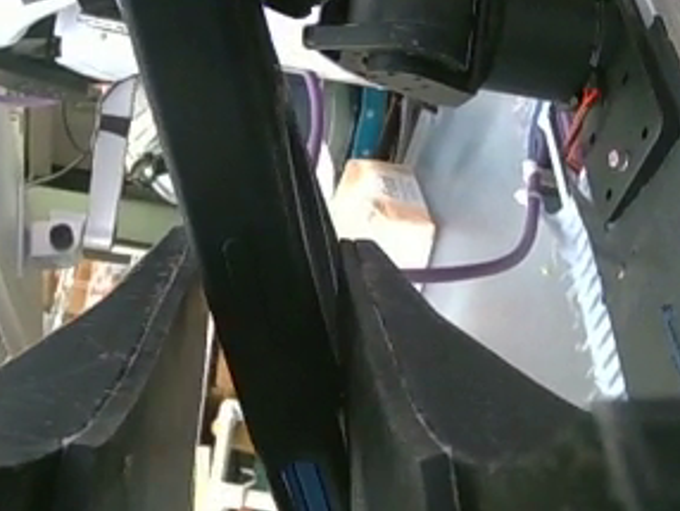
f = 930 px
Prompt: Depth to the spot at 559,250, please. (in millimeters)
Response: About 515 millimeters.

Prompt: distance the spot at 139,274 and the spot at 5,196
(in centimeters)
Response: approx 66.2 centimeters

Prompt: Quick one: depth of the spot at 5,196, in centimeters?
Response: Roughly 73.2 centimeters.

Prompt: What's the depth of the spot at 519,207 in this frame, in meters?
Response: 0.595 meters or so.

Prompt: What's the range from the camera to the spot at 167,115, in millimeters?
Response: Somewhere near 100 millimeters.

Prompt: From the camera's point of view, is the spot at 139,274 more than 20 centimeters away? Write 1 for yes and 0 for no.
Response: 0

